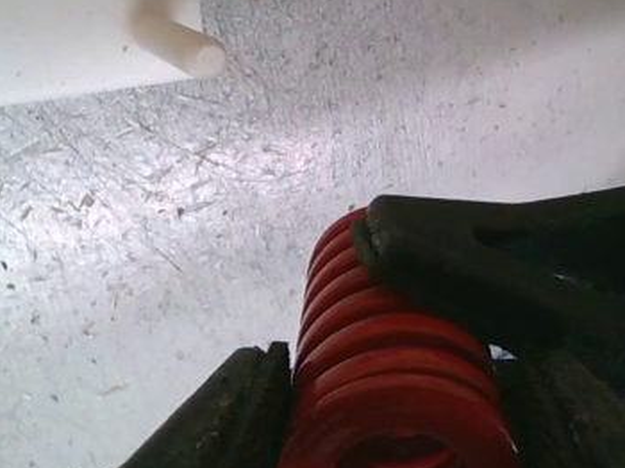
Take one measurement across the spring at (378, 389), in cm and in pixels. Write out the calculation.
Real span ≈ 2.7 cm
Endpoints: (295, 376), (500, 408)
Apparent span = √((500 − 295)² + (408 − 376)²) = 207 px
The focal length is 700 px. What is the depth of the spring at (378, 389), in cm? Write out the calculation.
Depth = focal length × real span ÷ apparent span = 700 × 2.7 ÷ 207 = 9.1 cm
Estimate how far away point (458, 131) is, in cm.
38.0
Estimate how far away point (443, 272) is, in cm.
9.5
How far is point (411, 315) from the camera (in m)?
0.095
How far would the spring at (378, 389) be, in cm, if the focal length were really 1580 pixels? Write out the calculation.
Depth = focal length × real span ÷ apparent span = 1580 × 2.7 ÷ 207 = 20.6 cm
